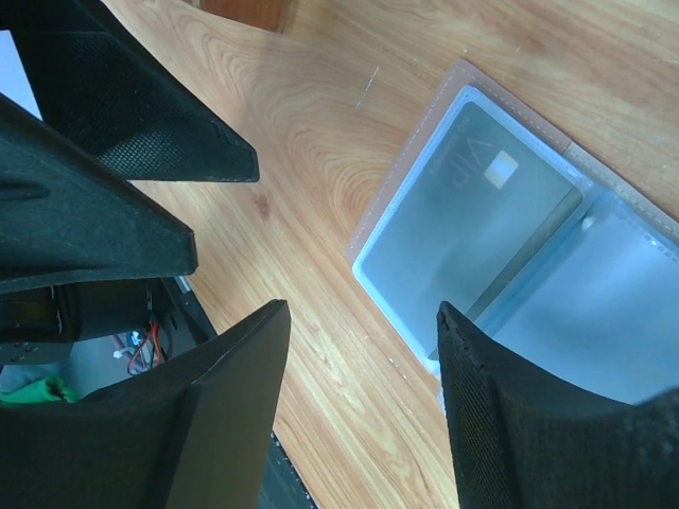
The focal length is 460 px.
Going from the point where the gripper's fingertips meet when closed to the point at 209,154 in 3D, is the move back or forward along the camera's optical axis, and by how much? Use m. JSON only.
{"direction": "forward", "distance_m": 0.021}

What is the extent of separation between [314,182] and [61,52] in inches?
4.74

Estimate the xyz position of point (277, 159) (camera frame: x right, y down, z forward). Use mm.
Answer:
(-35, -55, 267)

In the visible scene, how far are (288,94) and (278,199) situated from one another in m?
0.06

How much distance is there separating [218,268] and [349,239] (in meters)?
0.14

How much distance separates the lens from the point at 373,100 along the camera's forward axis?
0.678 ft

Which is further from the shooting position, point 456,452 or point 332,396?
point 332,396

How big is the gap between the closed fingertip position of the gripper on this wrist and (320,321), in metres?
0.10

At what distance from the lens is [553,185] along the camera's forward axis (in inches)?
5.44

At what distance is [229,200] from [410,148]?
161 mm

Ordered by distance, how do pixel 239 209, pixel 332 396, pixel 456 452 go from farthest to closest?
pixel 239 209 > pixel 332 396 > pixel 456 452

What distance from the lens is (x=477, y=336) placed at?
107 millimetres

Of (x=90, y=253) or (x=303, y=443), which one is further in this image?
(x=303, y=443)

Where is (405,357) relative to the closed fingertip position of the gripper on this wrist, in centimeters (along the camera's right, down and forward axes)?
(2.4, 2.8, 5.7)

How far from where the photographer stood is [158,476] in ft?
0.21

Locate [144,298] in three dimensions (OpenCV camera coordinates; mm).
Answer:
(-159, 36, 388)

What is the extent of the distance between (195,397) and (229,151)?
0.11 metres

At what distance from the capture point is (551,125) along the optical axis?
0.15 metres

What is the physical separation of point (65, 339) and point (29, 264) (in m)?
0.26

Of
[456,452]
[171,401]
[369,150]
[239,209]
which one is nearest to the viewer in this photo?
[171,401]

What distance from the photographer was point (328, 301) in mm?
244

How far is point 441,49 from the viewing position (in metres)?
0.18

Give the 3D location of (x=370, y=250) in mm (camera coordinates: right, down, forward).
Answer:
(14, -2, 198)

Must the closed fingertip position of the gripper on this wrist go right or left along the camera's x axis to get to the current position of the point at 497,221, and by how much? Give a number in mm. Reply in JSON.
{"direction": "right", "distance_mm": 48}

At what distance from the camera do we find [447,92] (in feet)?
0.57

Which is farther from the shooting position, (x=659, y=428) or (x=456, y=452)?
(x=456, y=452)

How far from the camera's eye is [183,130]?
16.7cm
